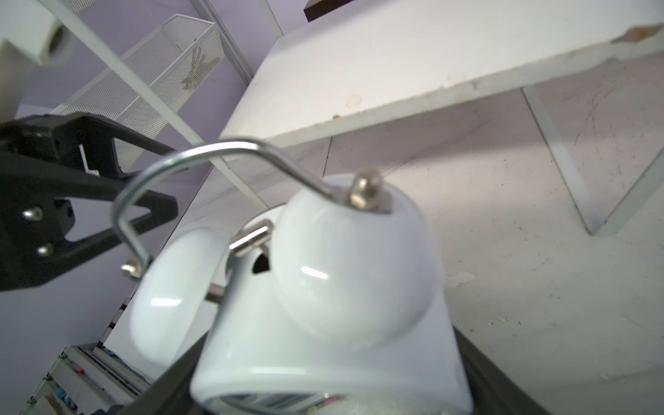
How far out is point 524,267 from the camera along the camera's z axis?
0.660 ft

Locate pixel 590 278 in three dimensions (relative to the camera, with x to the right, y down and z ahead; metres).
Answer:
(0.204, 0.055, 0.180)

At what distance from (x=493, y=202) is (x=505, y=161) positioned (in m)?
0.054

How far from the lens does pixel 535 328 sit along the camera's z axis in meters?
0.179

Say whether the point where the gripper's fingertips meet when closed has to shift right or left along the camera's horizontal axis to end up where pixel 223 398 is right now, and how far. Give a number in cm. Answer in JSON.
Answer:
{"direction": "left", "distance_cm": 2.7}

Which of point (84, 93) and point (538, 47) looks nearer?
point (538, 47)

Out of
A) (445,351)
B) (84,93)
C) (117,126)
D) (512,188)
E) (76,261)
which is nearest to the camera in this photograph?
(445,351)

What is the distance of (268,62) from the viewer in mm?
265

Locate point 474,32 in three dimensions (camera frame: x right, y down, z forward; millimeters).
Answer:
(85, -92, 135)

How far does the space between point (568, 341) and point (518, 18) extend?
0.668ft

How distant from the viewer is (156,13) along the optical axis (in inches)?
20.55

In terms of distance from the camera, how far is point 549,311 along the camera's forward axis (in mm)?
180

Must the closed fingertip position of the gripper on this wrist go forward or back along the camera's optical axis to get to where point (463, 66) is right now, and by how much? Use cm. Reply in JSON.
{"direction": "forward", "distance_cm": 2.8}

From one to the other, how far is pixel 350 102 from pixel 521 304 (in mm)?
203

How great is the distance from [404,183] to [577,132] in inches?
7.06

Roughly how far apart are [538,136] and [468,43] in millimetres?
203

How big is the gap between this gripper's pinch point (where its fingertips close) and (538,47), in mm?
154

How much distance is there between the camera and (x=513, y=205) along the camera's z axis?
23.2cm

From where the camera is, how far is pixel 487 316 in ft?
0.636

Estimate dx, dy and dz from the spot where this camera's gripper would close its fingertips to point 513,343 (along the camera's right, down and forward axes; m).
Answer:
(0.142, 0.051, 0.084)

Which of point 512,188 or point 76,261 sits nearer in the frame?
point 76,261

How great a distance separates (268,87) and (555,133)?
0.308 meters

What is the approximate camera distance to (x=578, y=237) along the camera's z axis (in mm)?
197

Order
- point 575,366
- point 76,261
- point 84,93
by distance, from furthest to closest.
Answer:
point 84,93
point 575,366
point 76,261

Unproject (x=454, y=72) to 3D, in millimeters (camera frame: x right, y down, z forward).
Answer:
(67, -64, 124)

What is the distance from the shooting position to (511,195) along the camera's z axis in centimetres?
23.8
